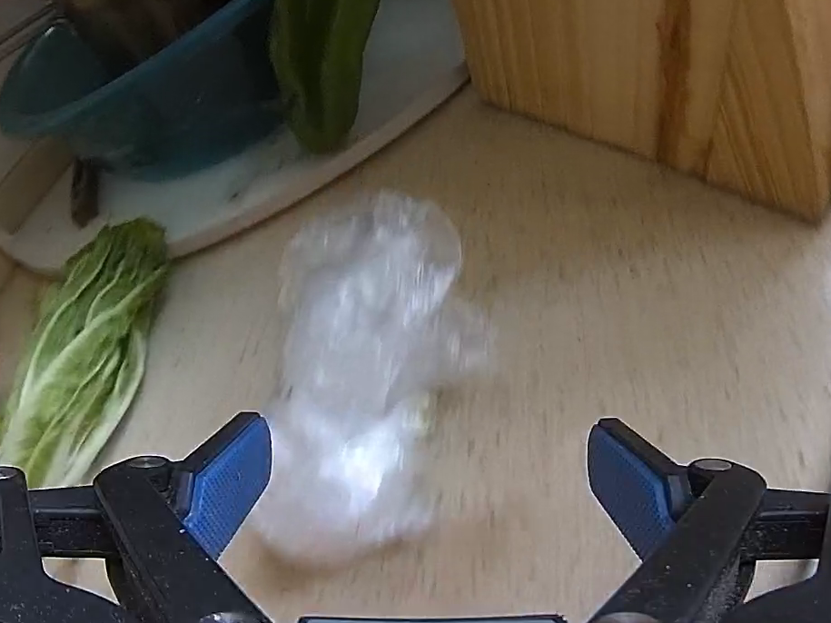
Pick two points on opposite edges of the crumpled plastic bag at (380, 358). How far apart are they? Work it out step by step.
True size ≈ 10.0 cm
Endpoints: (359, 555), (398, 191)
Apparent size = √((398 - 359)² + (555 - 191)²) = 366 px
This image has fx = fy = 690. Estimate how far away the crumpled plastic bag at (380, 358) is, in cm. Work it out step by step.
Distance from the camera = focal length · true size / apparent size = 690 · 10.0 / 366 = 18.9 cm
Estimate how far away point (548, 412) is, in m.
0.20
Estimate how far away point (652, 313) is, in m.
0.20
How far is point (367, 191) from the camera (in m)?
0.29
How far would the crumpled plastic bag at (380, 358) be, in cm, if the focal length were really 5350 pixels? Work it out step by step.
Distance from the camera = focal length · true size / apparent size = 5350 · 10.0 / 366 = 146.2 cm
